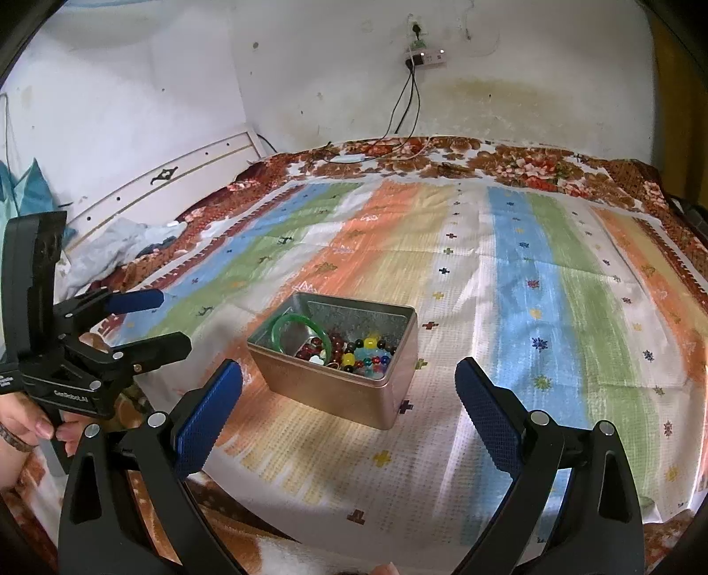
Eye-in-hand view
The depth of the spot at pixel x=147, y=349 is 11.9 cm.
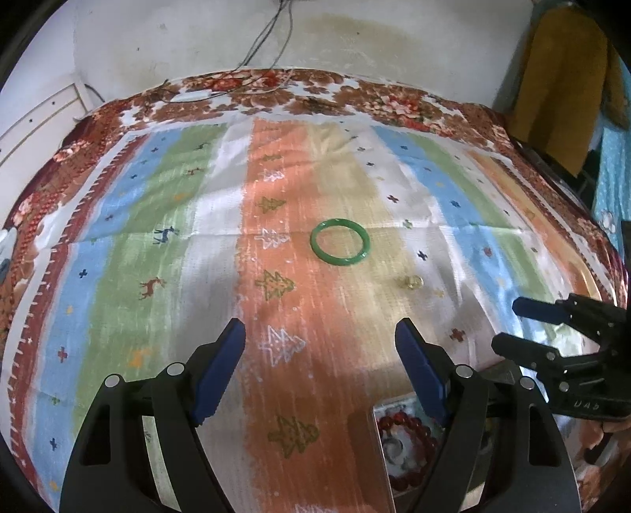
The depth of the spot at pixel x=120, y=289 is 21.0 cm.
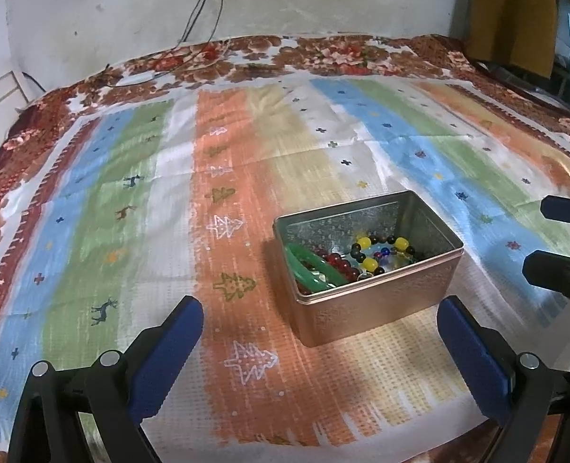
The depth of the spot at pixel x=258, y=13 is 90.3 cm.
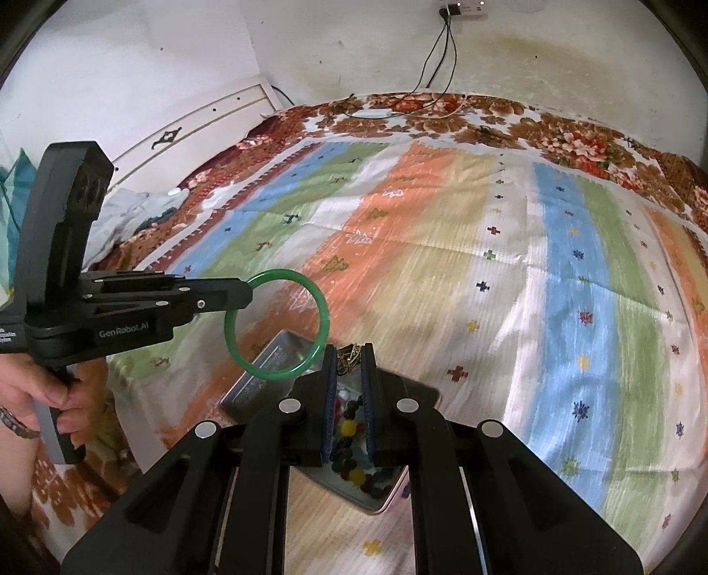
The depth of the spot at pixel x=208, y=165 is 82.1 cm.
